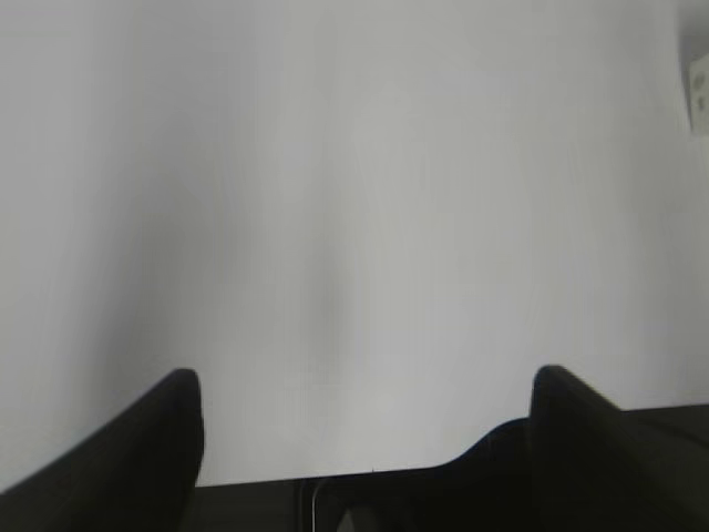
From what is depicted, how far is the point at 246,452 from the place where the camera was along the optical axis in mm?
292

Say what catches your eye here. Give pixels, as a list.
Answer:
- bottle (698, 83)

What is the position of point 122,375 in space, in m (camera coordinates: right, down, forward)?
(-0.128, 0.068, 0.299)

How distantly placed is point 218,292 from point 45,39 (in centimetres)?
18.8

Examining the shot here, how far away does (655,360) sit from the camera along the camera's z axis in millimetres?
306

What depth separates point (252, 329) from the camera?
0.986ft

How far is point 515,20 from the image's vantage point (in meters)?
0.338

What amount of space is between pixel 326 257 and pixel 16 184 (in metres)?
0.183

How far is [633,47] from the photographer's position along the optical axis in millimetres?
337

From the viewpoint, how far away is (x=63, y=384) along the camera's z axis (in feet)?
0.976

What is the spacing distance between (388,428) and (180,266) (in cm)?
14.6

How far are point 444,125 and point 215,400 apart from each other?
204mm

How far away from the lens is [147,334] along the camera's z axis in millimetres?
302

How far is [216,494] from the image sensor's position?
0.294 meters

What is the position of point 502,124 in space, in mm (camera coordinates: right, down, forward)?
(87, -76, 328)
